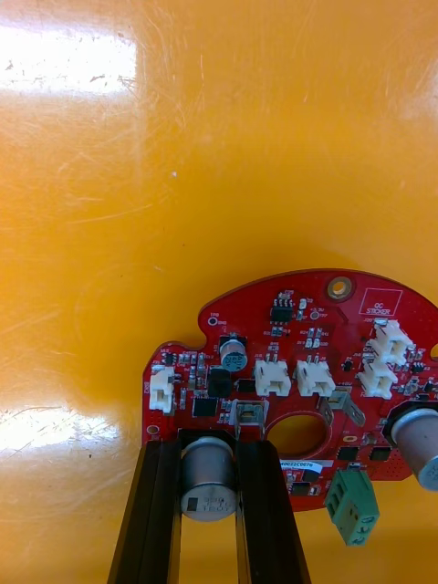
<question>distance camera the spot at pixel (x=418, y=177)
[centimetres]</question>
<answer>10</answer>
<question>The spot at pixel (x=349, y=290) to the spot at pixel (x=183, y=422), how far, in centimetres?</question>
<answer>6</answer>
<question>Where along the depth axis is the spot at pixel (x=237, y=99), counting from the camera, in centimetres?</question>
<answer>9</answer>
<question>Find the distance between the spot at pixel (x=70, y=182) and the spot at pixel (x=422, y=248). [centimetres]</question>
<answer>10</answer>
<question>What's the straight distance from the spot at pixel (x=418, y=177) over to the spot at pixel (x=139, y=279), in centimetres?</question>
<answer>8</answer>
